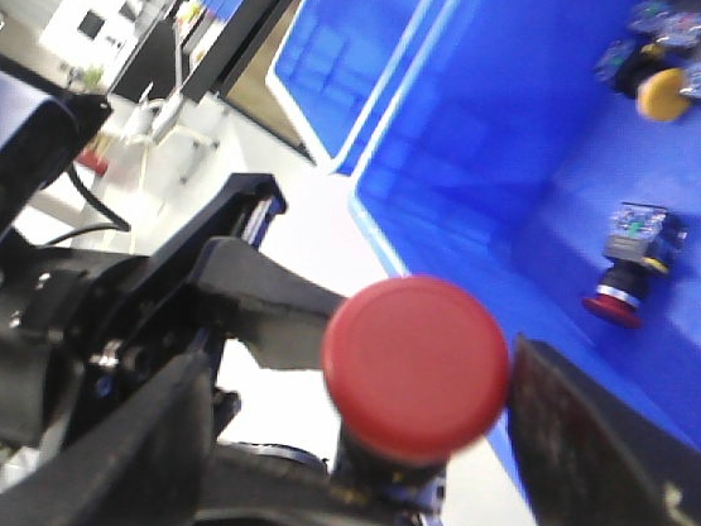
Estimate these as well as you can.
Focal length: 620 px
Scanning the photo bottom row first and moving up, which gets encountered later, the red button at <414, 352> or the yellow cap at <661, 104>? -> the yellow cap
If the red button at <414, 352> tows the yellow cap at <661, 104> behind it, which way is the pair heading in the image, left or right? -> left
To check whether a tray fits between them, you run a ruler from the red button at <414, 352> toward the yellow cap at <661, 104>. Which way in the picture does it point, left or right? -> right
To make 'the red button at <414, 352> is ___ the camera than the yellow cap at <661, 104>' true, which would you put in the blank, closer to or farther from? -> closer to
